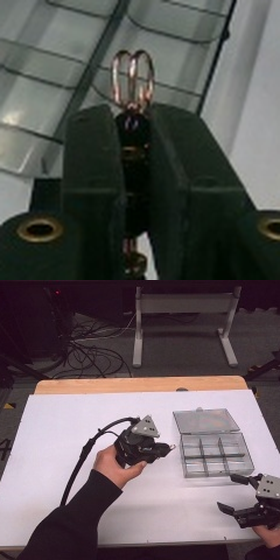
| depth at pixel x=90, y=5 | 319 mm. |
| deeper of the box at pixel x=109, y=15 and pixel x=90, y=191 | The box at pixel x=109, y=15. |
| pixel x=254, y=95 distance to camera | 305 mm. |
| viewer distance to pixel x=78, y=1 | 319 mm. |
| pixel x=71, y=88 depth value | 286 mm. |
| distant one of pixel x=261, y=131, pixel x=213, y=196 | Pixel x=261, y=131. |
